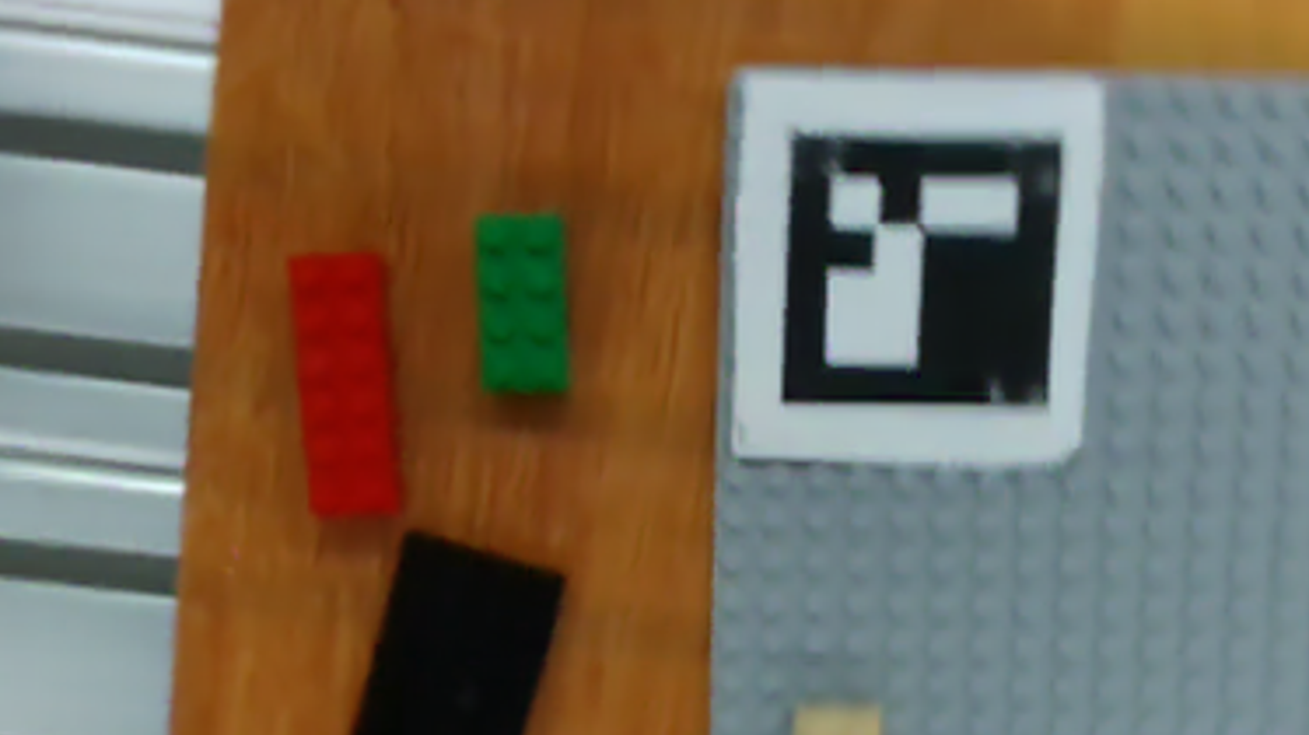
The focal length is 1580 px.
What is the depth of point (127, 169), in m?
0.30
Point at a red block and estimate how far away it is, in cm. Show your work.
Pixel: (348, 407)
Opposite edges: (335, 257), (356, 515)
Size in pixels = √((356 - 335)² + (515 - 257)²) = 259 px
Real size ≈ 4.7 cm
Depth = focal length · real size / size in pixels = 1580 · 4.7 / 259 = 28.7 cm
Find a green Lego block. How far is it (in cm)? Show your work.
Pixel: (519, 236)
Opposite edges: (520, 214), (525, 392)
Size in pixels = √((525 - 520)² + (392 - 214)²) = 178 px
Real size ≈ 3.2 cm
Depth = focal length · real size / size in pixels = 1580 · 3.2 / 178 = 28.4 cm
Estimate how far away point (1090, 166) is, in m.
0.29
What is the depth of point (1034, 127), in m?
0.29
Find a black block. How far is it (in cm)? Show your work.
Pixel: (470, 610)
Opposite edges: (364, 686), (523, 730)
Size in pixels = √((523 - 364)² + (730 - 686)²) = 165 px
Real size ≈ 3.2 cm
Depth = focal length · real size / size in pixels = 1580 · 3.2 / 165 = 30.6 cm
